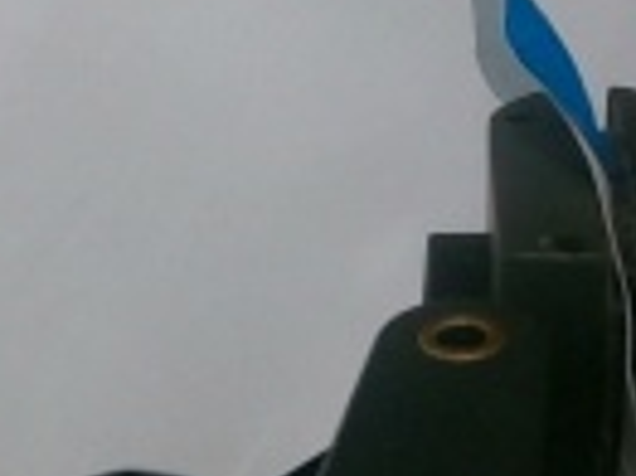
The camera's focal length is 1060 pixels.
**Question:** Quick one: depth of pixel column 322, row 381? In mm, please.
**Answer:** approximately 246mm

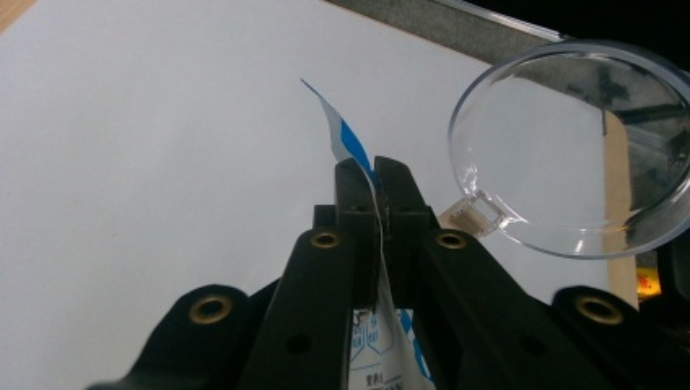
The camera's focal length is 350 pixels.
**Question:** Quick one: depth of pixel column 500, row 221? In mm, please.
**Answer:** approximately 154mm

